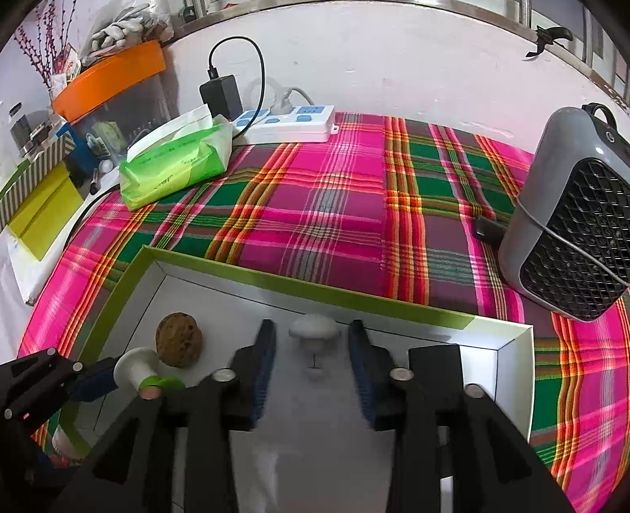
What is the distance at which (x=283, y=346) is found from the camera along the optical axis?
0.132m

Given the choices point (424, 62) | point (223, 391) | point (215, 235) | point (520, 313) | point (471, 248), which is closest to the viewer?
point (223, 391)

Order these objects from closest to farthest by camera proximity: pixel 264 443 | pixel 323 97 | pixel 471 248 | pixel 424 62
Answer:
pixel 264 443, pixel 471 248, pixel 424 62, pixel 323 97

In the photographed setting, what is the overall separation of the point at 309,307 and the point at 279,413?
0.194 feet

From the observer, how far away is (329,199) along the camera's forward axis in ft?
0.678

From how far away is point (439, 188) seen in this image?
0.696 feet

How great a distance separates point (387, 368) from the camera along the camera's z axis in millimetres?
83

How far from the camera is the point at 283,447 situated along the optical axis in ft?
0.321

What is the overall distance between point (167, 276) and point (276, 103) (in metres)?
0.255

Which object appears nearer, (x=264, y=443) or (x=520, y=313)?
(x=264, y=443)

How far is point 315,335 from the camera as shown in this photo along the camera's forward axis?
0.373ft

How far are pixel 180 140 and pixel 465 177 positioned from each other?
31.0 cm

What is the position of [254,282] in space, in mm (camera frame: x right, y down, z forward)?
(-32, 13, 130)

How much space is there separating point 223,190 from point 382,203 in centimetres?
15.4

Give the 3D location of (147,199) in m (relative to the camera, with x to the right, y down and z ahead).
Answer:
(-0.182, -0.064, 0.225)

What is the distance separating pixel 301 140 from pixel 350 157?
69mm

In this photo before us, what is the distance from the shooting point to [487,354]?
0.113m

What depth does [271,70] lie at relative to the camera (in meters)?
0.341

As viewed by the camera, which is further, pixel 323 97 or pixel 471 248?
pixel 323 97

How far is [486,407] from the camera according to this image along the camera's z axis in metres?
0.055

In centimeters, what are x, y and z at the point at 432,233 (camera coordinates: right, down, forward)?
(9.0, -1.8, 17.8)

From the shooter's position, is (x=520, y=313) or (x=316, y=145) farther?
(x=316, y=145)

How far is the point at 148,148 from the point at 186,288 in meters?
0.181
